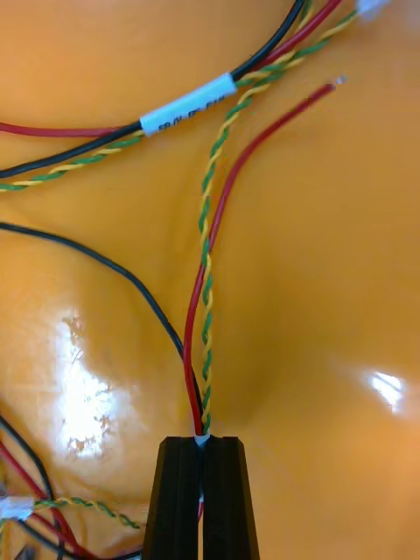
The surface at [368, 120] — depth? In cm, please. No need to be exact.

9 cm or so.

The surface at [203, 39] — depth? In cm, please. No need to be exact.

8 cm or so.

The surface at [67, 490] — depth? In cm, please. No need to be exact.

12 cm or so.

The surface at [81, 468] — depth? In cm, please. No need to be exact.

12 cm or so.

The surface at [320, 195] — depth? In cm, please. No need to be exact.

9 cm or so.

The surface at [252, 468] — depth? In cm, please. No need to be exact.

12 cm or so.

